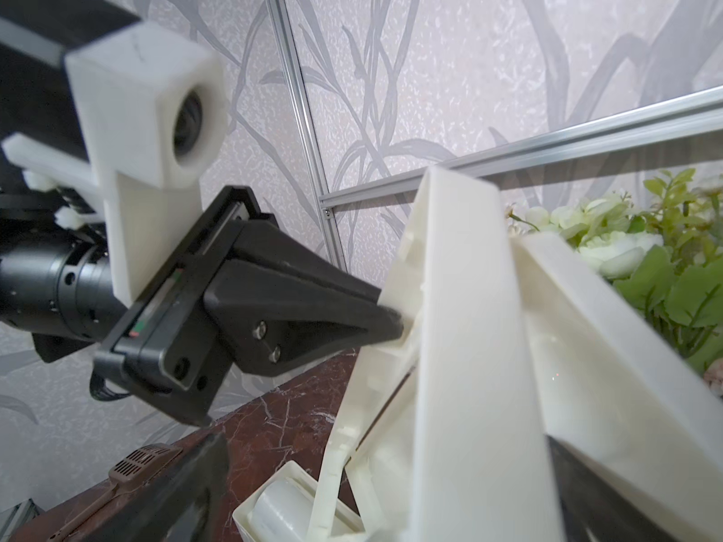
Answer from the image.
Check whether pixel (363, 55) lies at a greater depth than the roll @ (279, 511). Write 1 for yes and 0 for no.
1
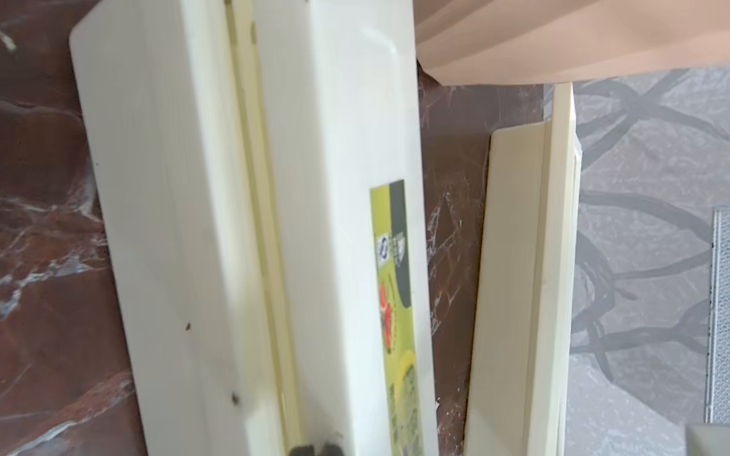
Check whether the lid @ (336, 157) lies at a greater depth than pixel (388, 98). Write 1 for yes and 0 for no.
0
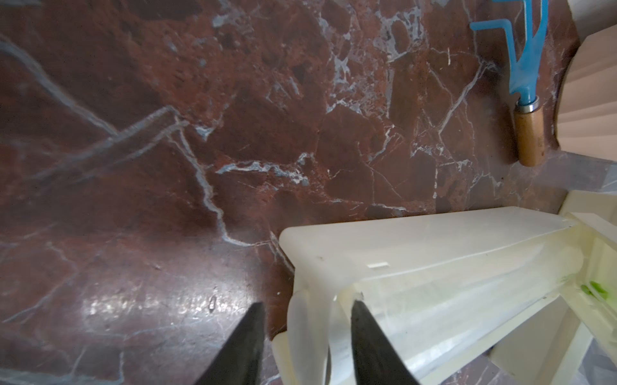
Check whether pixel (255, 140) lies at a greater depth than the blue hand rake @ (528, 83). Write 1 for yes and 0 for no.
0
